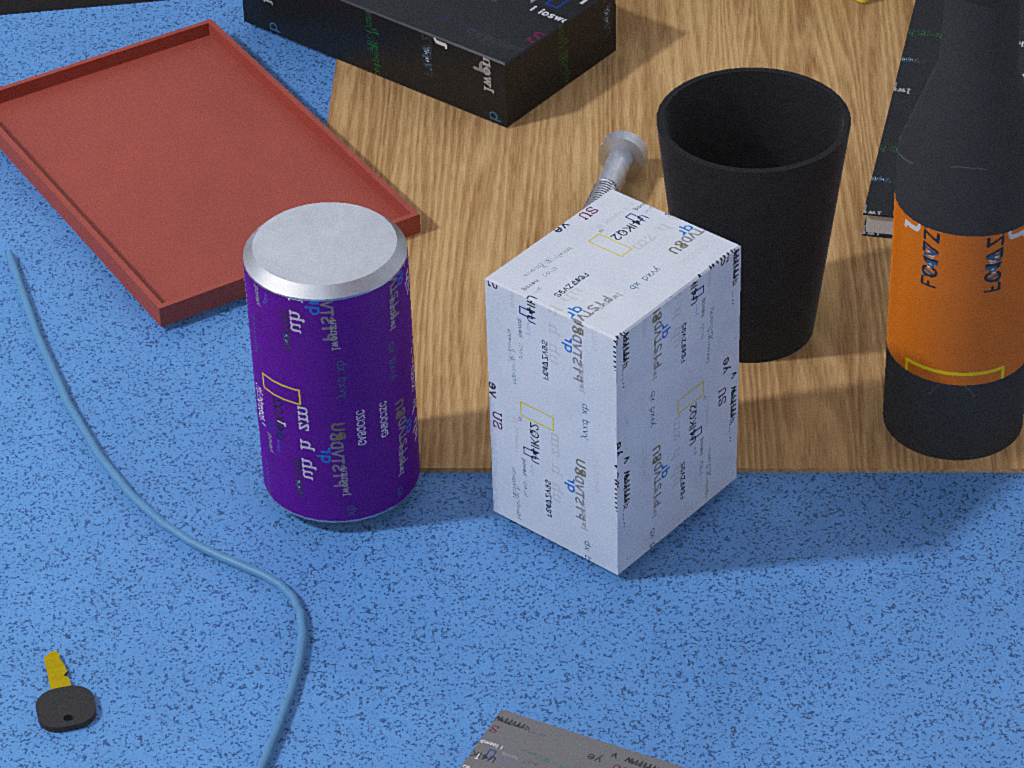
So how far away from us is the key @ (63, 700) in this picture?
Approx. 1.25 m.
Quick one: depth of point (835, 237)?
Approx. 1.49 m.
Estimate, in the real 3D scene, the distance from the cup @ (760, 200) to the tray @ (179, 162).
Approx. 0.33 m.
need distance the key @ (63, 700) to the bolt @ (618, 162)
Approx. 0.41 m.
